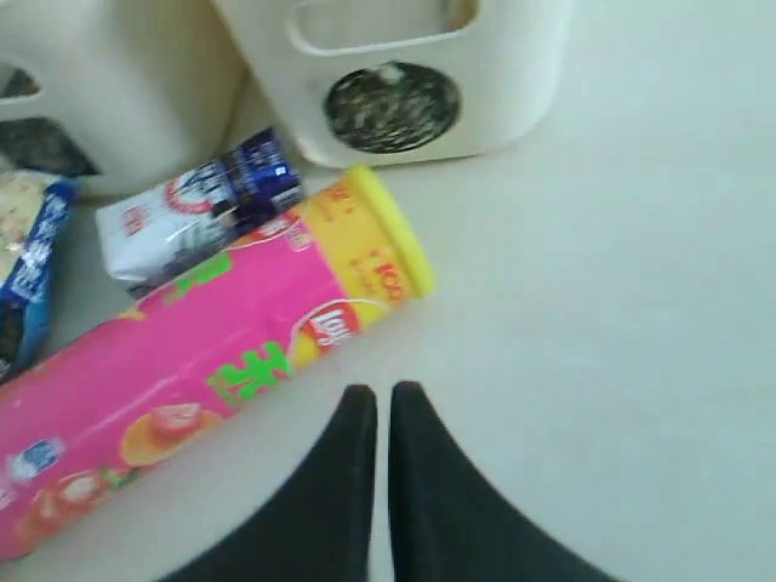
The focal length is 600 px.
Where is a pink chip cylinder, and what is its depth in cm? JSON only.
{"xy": [181, 377], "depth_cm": 25.4}
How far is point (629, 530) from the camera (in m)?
0.238
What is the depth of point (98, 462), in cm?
25.3
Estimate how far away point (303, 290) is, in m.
0.256
